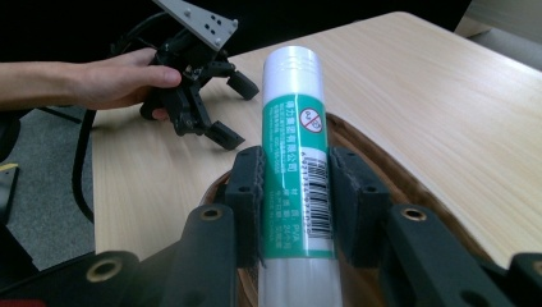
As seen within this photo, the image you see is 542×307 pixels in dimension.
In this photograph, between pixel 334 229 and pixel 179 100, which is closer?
pixel 334 229

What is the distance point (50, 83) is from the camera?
28.7cm

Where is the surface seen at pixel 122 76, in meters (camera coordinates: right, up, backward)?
(-0.149, 0.078, -0.278)

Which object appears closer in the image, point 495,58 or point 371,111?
point 371,111

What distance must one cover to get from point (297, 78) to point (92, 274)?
0.103 metres

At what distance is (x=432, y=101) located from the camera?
0.368 meters

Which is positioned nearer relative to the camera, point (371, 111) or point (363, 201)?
point (363, 201)

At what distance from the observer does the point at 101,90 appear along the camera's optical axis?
0.284m

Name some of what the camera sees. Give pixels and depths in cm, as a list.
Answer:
- glue stick [297, 166]: 9.5 cm

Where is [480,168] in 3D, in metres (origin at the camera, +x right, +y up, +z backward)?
(0.220, -0.016, -0.289)

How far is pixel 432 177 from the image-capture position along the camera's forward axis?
0.285m

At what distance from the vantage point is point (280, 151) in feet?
0.330

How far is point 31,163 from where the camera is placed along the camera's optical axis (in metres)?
1.349

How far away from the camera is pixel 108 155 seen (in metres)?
0.333

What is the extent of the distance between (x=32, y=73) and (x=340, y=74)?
1.245 feet

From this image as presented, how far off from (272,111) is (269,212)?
1.80 inches

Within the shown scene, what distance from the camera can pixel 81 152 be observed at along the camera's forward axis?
1.229ft

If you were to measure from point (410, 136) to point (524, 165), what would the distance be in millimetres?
112
